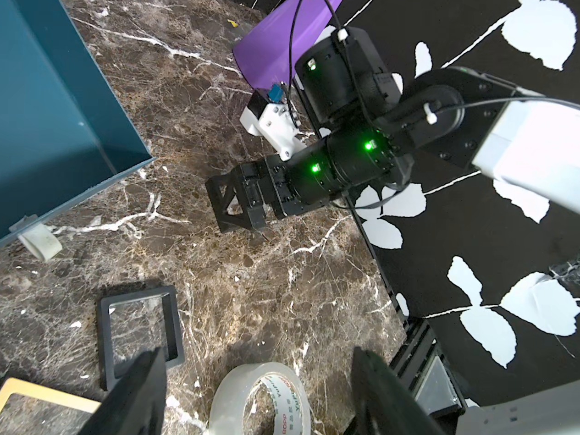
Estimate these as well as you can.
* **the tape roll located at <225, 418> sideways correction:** Left: 3.7 centimetres.
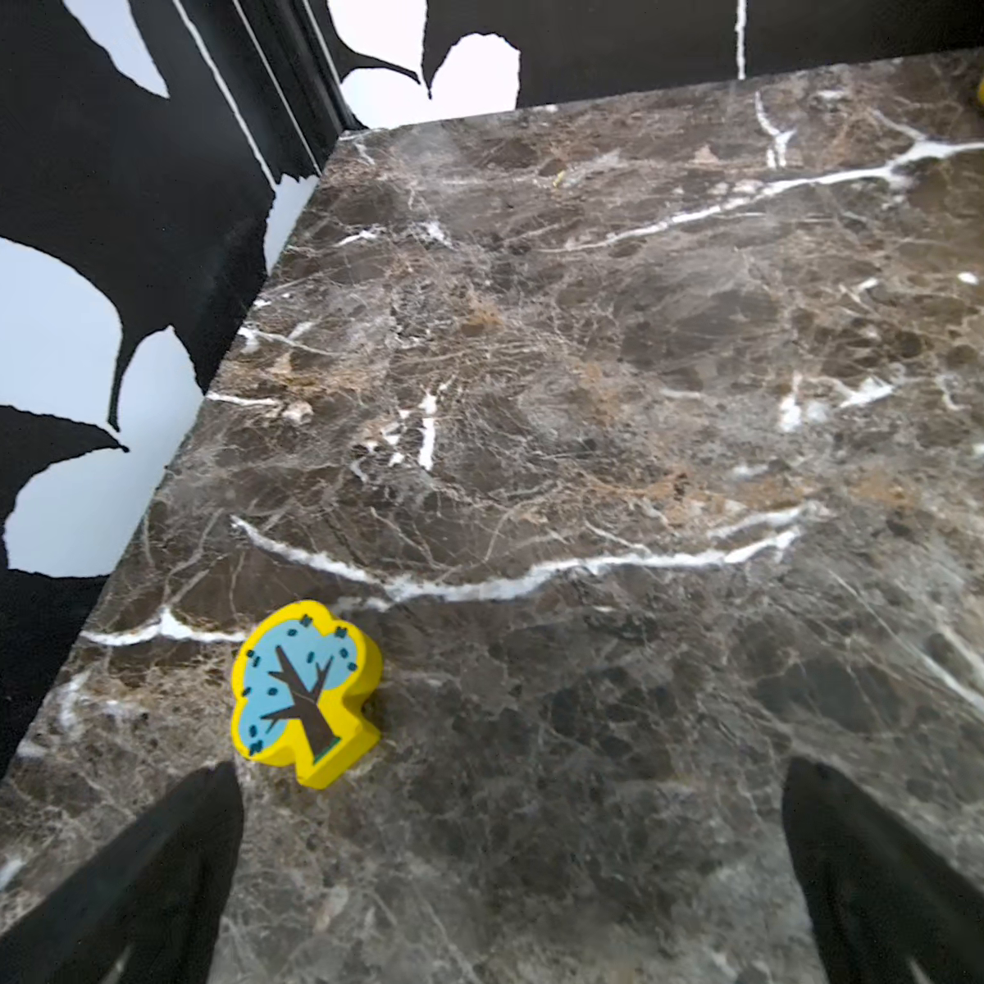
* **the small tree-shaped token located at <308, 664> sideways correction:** Left: 6.9 centimetres.
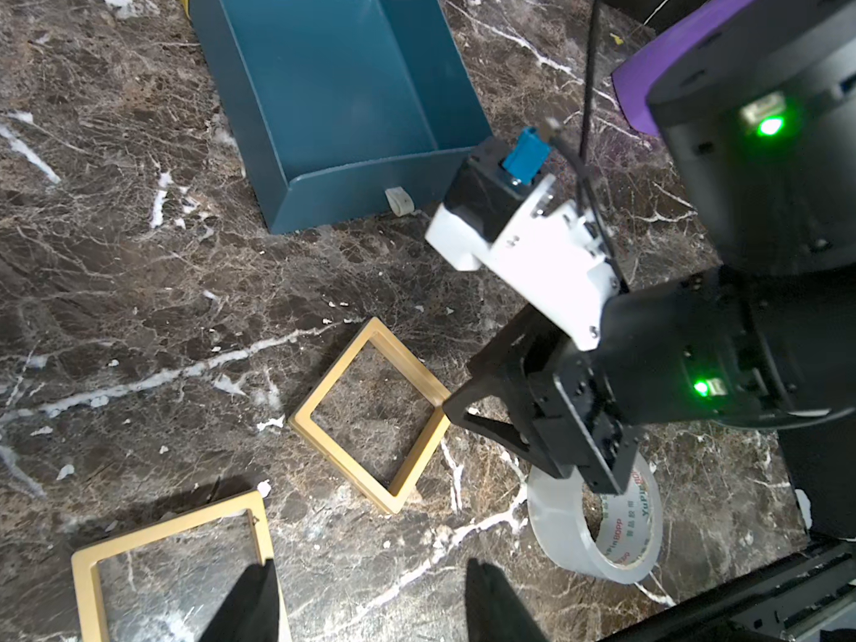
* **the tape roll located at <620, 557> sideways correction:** Right: 18.4 centimetres.
